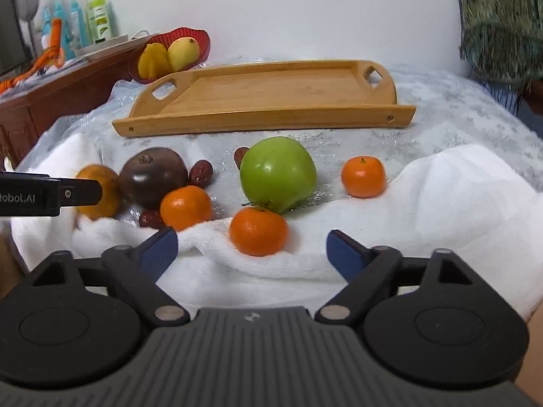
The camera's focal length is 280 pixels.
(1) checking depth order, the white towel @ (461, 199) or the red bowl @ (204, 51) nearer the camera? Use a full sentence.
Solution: Of the white towel @ (461, 199) and the red bowl @ (204, 51), the shallower in depth is the white towel.
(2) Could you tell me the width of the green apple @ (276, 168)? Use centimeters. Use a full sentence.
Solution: Edge to edge, the green apple @ (276, 168) spans 5.4 cm.
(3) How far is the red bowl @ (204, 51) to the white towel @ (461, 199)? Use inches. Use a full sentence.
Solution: The estimated distance from the white towel @ (461, 199) to the red bowl @ (204, 51) is 23.7 in.
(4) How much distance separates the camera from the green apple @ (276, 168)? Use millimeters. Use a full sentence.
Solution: The camera is separated from the green apple @ (276, 168) by 189 mm.
